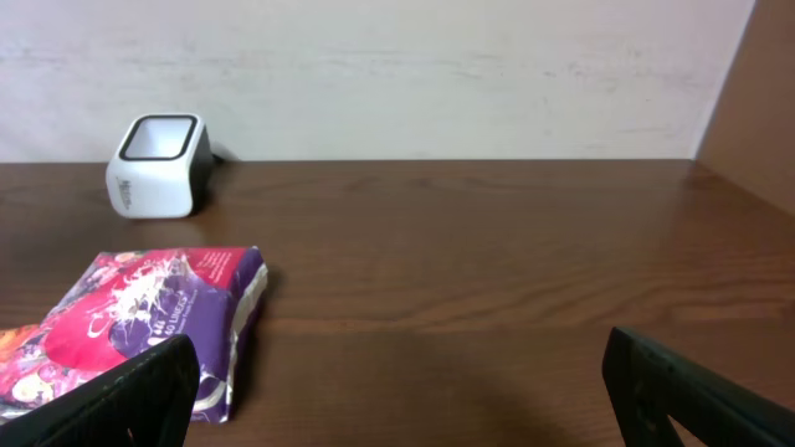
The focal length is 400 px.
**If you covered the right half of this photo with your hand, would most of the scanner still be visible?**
Yes.

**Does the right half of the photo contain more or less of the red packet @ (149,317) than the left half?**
Less.

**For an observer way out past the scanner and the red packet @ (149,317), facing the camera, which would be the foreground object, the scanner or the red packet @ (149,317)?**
The scanner.

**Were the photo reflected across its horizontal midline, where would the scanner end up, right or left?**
Left.

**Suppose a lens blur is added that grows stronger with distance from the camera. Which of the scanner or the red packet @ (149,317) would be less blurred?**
The red packet.

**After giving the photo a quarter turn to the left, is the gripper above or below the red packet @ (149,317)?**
Above.

